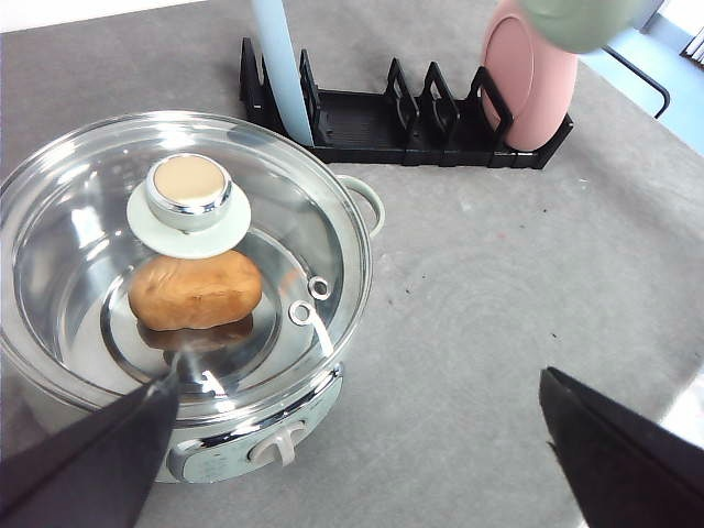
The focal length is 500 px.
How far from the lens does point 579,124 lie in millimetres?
806

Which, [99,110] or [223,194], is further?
[99,110]

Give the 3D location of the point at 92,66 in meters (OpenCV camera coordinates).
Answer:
(-0.330, -0.238, 0.606)

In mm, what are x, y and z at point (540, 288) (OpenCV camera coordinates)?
(201, 29, 578)

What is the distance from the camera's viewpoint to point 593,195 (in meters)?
0.708

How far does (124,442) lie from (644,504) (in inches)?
3.62

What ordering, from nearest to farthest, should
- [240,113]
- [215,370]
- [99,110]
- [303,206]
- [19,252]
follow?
[19,252]
[215,370]
[303,206]
[99,110]
[240,113]

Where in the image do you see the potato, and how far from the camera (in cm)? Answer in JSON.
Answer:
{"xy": [195, 290], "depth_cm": 36.2}

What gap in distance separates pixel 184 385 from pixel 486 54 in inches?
26.33

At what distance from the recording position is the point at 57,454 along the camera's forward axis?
0.086m

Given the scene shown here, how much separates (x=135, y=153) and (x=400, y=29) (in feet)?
1.987

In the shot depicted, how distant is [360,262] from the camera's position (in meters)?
0.364

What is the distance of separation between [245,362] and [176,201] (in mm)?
161

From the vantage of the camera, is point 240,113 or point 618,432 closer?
point 618,432

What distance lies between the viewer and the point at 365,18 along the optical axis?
0.835 m

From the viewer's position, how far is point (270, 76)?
48.2 cm

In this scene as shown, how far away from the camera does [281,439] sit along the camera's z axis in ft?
1.014

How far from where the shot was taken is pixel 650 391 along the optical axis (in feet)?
1.746
